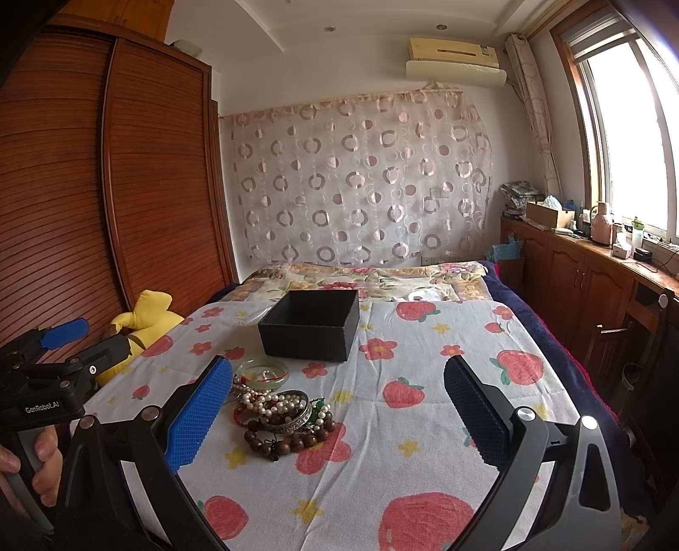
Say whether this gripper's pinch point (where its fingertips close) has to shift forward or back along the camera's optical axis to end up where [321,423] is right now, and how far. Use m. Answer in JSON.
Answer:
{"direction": "forward", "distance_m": 0.110}

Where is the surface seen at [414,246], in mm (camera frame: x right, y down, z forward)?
(656, -341, 2156)

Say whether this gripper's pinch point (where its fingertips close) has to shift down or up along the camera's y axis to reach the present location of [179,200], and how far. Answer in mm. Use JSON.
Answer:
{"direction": "up", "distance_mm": 443}

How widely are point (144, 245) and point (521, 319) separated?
1528 millimetres

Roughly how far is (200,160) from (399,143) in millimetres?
1510

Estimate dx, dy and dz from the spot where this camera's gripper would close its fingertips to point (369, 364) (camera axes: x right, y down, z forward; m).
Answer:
(0.042, 0.070, 0.211)

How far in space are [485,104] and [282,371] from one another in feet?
8.176

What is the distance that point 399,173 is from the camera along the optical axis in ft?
6.432

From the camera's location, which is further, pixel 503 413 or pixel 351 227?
pixel 351 227

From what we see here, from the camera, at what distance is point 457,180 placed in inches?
73.76

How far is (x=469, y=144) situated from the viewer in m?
1.743

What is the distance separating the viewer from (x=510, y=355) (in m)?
0.304

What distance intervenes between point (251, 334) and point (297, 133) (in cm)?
206.3

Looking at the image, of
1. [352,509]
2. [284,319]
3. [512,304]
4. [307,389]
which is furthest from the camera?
[512,304]

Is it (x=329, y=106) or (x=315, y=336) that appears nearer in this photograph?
(x=315, y=336)

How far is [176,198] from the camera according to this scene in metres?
1.009

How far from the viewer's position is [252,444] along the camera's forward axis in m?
0.217

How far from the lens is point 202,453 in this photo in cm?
20.7

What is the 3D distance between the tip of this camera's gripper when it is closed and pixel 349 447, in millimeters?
151

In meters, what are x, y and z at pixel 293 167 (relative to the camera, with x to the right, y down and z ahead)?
(-0.387, -1.019, 2.068)

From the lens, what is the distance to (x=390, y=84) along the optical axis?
1.691 metres

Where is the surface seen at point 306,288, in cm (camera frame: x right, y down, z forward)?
(-16.2, 1.1, 134.5)

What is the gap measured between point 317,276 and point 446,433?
4.271ft

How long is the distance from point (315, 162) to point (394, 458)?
7.219 ft

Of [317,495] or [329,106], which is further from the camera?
[329,106]

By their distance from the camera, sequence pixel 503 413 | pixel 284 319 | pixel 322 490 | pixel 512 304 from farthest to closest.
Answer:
pixel 512 304, pixel 284 319, pixel 322 490, pixel 503 413

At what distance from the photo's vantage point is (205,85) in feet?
3.373
